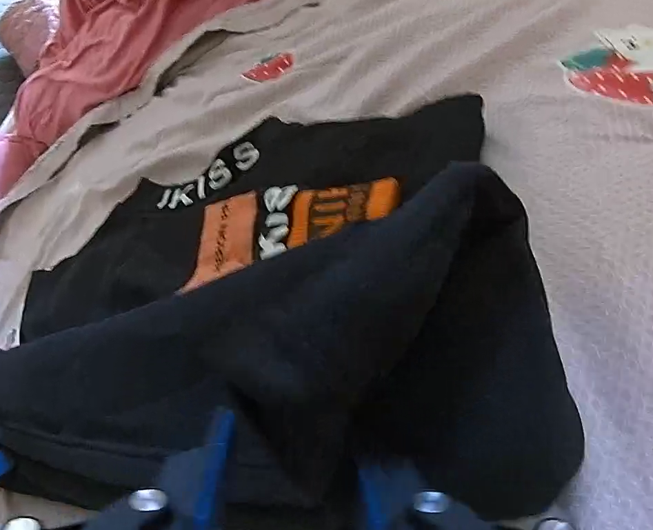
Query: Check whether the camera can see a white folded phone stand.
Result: no
Query: hey which is further back, point (x=32, y=36) or the black sweatshirt at pixel (x=361, y=346)
Reply in plain English.
Result: Farther: point (x=32, y=36)
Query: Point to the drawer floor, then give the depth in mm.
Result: I'd need a view that shows the drawer floor, and this one doesn't.
